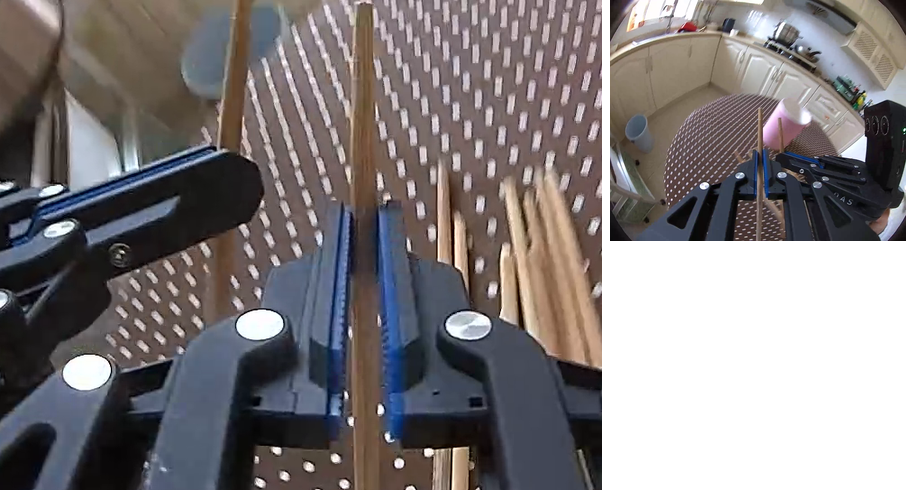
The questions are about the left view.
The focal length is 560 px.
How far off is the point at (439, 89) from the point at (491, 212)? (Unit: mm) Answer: 77 mm
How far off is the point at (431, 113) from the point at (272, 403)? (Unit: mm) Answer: 225 mm
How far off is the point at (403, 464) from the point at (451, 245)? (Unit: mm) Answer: 100 mm
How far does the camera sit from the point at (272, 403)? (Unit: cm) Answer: 7.9 cm
